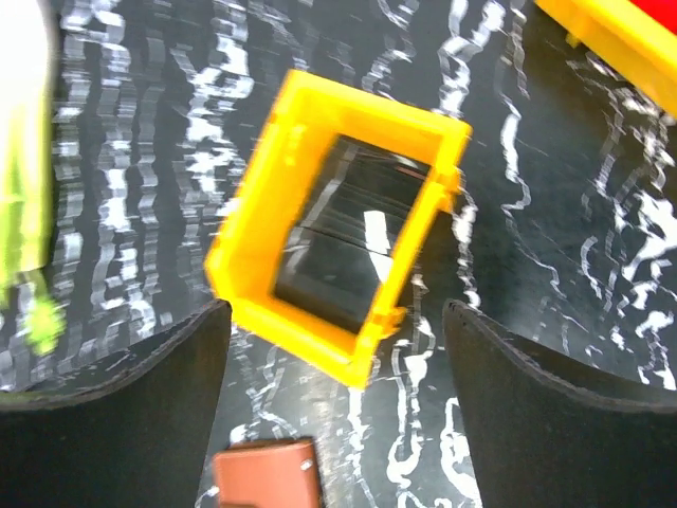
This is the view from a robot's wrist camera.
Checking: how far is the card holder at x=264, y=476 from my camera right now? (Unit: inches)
12.4
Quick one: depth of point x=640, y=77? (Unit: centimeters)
26.7
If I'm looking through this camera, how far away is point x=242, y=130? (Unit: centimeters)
36.5
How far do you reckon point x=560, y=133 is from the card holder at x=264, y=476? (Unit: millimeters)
334
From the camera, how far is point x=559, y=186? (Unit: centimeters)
28.9
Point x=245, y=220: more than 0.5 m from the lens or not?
nope
